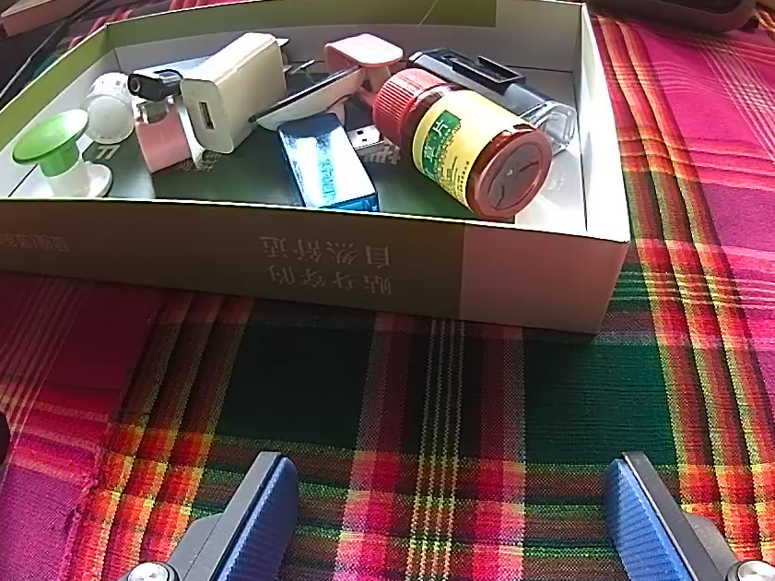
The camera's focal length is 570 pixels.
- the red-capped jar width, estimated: 3 centimeters.
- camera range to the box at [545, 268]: 13 centimeters.
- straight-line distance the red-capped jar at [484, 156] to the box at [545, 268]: 4 centimeters.
